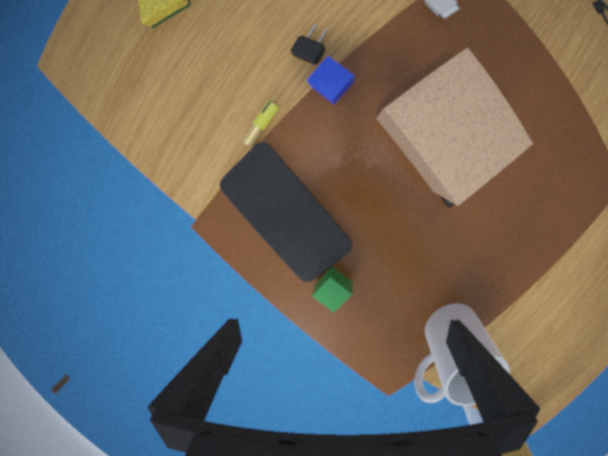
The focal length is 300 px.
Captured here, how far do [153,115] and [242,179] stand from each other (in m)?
0.147

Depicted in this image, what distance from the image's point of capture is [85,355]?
1.898 metres

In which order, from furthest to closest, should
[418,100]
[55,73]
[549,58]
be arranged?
[55,73], [549,58], [418,100]

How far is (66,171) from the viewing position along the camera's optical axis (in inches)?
57.78

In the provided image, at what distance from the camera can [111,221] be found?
4.884ft

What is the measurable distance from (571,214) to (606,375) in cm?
247.2

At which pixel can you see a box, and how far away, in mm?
[456, 128], 202 mm

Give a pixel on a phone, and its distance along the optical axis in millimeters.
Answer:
(285, 213), 319 millimeters

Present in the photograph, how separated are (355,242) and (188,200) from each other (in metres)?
0.201

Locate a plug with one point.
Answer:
(309, 47)

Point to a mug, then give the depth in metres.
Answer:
(443, 357), 0.262 metres

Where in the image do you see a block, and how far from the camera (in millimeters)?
(333, 289), 309 millimeters

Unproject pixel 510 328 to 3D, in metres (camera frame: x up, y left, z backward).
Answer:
(-0.136, -0.274, -0.322)

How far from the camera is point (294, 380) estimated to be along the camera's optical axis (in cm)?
156.7

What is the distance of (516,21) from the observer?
8.83 inches

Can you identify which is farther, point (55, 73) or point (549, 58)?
point (55, 73)

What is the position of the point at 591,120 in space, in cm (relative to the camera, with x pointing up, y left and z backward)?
(14.0, -34.6, -23.3)

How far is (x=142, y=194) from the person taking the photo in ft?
4.620

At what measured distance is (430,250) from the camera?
0.312 metres

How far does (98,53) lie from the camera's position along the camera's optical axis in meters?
0.313

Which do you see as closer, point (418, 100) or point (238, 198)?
point (418, 100)

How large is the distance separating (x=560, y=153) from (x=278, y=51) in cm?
34.2

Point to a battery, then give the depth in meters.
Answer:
(260,123), 0.294 meters
